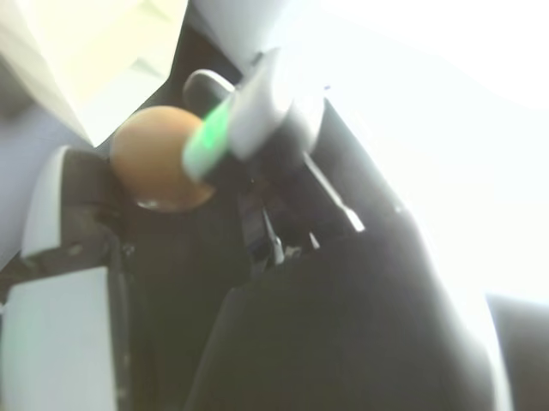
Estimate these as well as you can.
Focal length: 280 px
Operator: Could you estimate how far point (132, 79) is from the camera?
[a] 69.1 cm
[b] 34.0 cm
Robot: [b]
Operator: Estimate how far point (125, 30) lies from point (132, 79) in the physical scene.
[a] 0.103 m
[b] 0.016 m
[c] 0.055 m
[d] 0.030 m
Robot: [a]
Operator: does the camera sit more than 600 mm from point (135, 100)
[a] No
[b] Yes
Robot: [a]
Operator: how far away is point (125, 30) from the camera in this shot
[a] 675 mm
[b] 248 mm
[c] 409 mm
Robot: [b]
